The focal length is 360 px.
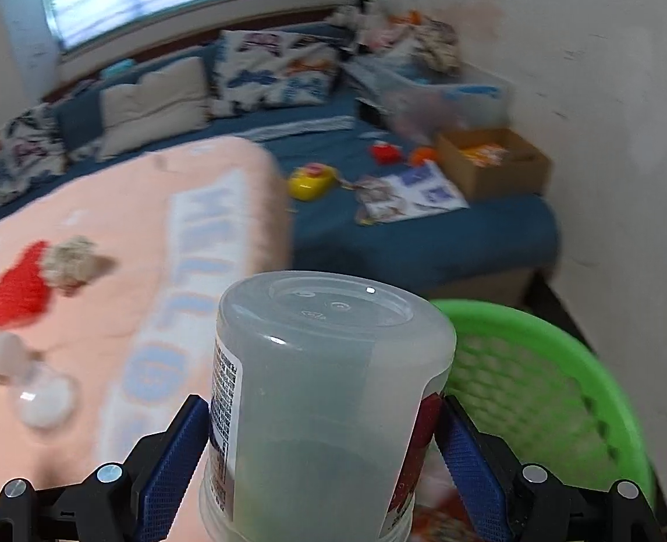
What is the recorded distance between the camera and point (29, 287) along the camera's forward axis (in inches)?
11.20

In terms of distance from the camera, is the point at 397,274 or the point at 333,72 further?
the point at 333,72

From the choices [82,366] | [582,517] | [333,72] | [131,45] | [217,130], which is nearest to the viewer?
[582,517]

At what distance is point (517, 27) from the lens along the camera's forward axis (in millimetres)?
727

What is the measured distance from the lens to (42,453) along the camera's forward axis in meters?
0.179

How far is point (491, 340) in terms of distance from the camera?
25.3 centimetres

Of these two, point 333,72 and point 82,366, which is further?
point 333,72

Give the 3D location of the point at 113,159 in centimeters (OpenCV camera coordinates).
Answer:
(-103.7, -55.9, 142.8)

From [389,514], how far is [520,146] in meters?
1.051

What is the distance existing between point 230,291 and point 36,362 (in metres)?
0.293

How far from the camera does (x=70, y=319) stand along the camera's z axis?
0.905 feet

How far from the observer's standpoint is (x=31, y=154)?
136.1cm

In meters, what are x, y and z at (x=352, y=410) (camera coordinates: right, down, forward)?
(0.005, 0.032, 0.078)

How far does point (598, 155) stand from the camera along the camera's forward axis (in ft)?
2.061

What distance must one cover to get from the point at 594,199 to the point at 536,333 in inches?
27.10

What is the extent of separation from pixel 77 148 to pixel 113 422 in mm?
2056

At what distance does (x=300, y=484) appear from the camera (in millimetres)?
80
